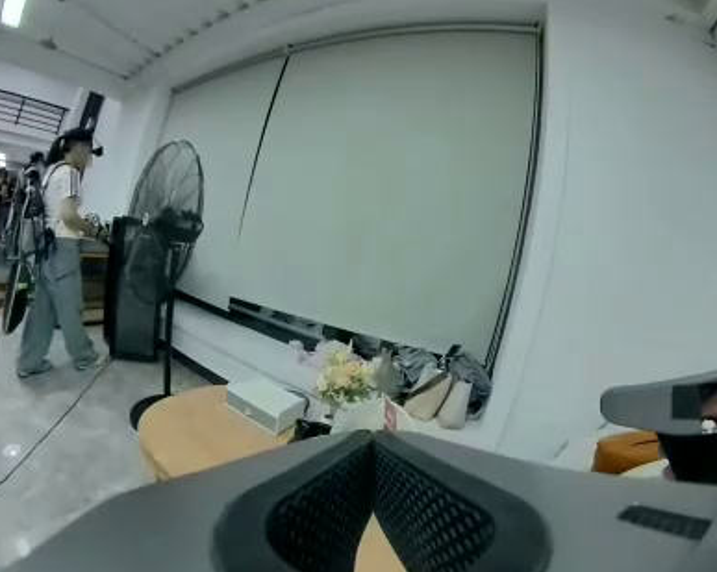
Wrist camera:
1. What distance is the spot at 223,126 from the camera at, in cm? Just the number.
206.3
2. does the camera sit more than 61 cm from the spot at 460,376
Yep.
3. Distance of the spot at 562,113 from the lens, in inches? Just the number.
36.2
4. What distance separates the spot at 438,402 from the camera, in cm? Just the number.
115.7
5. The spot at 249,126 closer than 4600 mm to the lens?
Yep.
